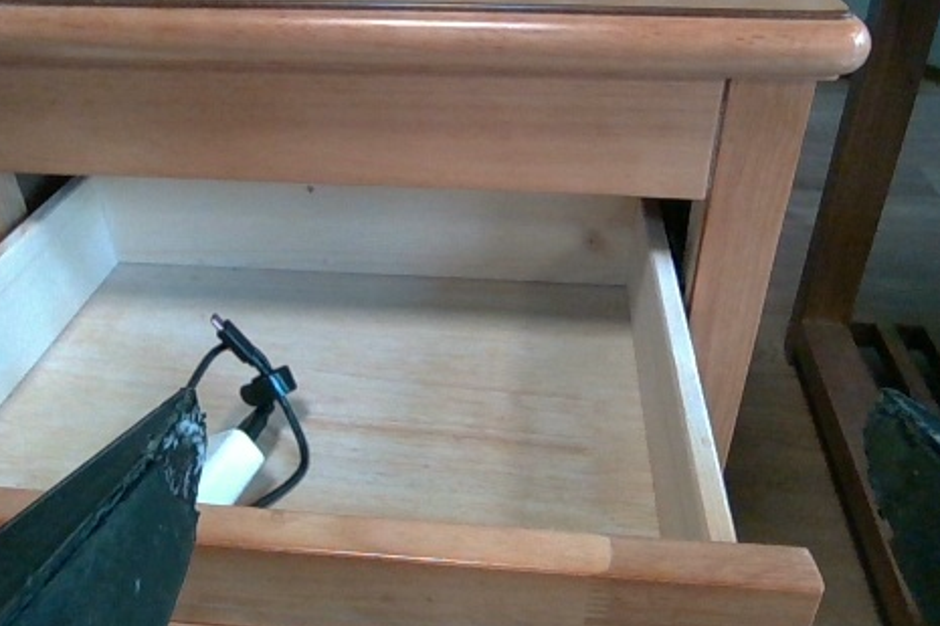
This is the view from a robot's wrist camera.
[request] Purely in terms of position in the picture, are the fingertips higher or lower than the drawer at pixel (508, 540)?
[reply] higher
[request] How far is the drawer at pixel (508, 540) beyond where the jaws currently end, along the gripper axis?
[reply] about 7.5 centimetres
